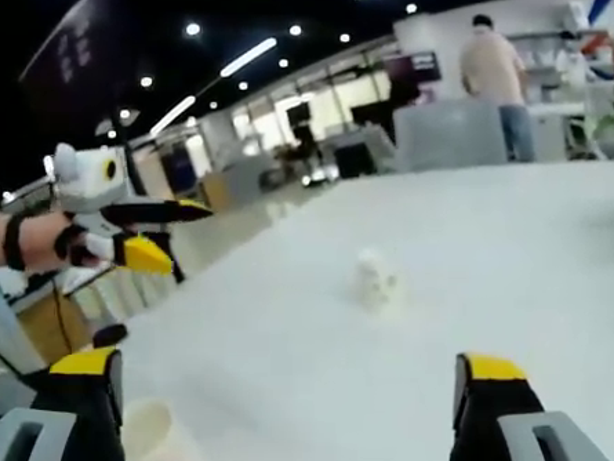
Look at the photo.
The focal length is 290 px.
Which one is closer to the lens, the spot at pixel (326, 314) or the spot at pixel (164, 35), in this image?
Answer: the spot at pixel (326, 314)
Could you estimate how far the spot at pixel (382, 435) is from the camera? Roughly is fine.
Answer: 22 centimetres
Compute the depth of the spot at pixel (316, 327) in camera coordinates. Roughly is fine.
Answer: 42 centimetres
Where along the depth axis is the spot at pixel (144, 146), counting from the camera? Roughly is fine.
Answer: 471 centimetres
